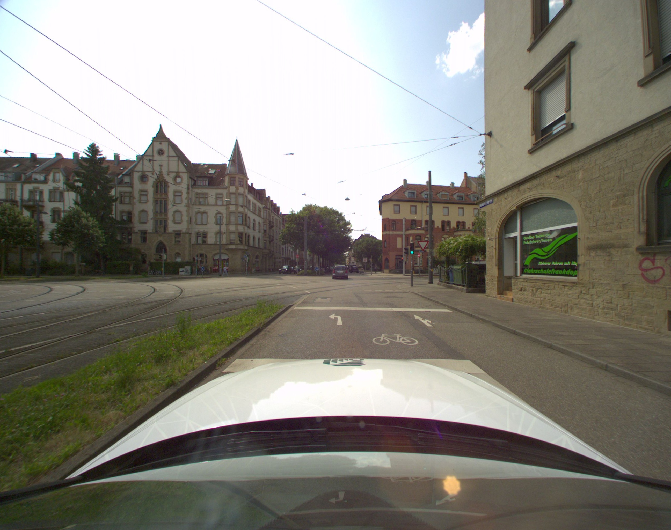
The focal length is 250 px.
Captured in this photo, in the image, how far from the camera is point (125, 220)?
1755 inches

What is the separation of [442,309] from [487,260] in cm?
440

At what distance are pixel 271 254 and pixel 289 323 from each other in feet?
198

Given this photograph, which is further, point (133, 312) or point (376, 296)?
point (376, 296)

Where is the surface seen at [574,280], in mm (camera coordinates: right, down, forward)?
(6749, 471, 7231)

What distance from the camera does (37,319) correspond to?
706 cm

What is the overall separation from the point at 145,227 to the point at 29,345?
48.8m

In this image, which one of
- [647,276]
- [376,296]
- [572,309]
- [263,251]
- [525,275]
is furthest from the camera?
[263,251]

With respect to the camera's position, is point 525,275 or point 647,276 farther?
point 525,275

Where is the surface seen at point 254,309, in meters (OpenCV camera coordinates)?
(-2.58, 1.38, 7.56)

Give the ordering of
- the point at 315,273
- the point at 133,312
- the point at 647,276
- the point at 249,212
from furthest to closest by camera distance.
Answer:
the point at 249,212
the point at 315,273
the point at 133,312
the point at 647,276

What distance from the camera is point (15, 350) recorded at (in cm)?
447

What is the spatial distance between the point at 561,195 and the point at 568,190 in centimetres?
26

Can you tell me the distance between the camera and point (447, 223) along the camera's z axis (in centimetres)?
5428

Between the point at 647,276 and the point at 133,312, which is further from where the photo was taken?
the point at 133,312

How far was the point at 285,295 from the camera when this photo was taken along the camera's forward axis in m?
12.3

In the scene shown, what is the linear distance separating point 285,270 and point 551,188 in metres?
48.0

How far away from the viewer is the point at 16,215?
3032 centimetres

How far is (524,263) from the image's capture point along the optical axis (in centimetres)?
955

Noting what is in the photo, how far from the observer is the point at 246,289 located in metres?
15.8

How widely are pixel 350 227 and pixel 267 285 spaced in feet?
148

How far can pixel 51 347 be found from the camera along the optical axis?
461 cm

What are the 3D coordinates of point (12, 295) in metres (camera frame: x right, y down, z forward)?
(-17.53, 1.67, 13.41)
